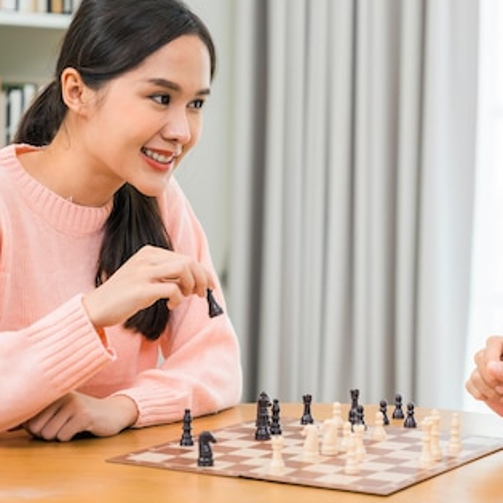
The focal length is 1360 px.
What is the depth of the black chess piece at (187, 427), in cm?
204.9
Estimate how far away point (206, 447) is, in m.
1.905
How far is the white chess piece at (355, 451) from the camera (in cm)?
186.5
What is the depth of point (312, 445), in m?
1.956
